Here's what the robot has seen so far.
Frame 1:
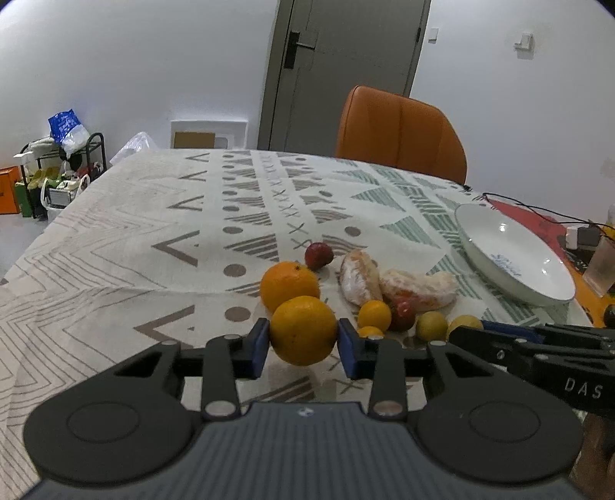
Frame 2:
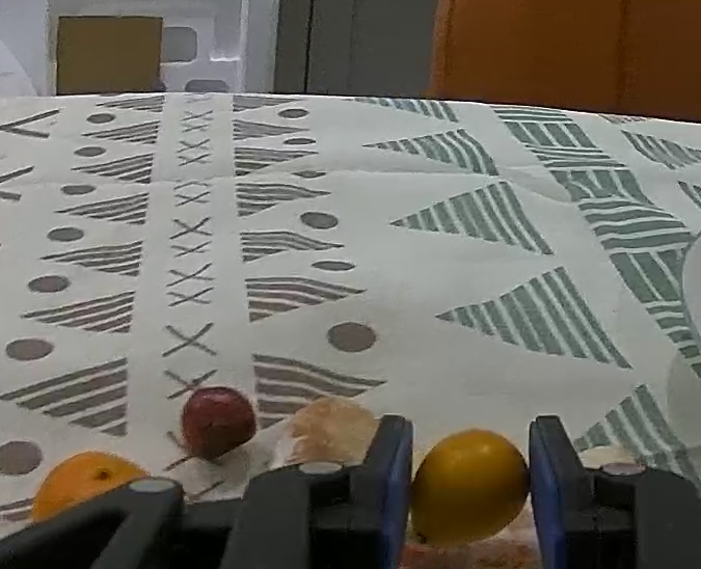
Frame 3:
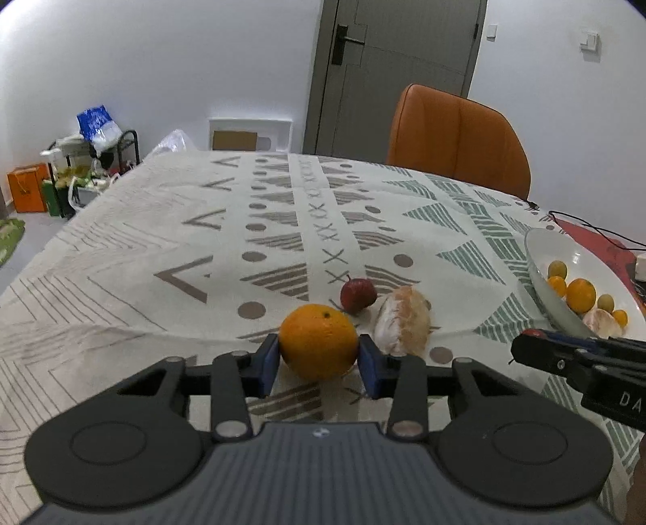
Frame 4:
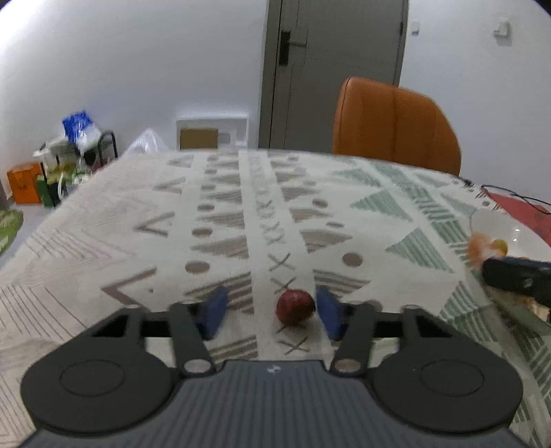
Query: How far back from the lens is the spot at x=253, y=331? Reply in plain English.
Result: The spot at x=253, y=331 lies at roughly 15.6 centimetres from the camera.
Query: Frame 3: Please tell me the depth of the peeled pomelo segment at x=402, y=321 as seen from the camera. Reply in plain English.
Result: Looking through the camera, the peeled pomelo segment at x=402, y=321 is about 18.2 centimetres away.
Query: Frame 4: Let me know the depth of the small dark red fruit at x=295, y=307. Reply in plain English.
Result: The depth of the small dark red fruit at x=295, y=307 is 15.6 centimetres.
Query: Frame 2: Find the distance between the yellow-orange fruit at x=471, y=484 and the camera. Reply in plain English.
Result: The depth at the yellow-orange fruit at x=471, y=484 is 13.2 centimetres.
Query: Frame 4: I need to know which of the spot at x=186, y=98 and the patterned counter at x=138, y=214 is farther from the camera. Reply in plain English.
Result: Between the spot at x=186, y=98 and the patterned counter at x=138, y=214, the greater distance from the camera belongs to the spot at x=186, y=98.
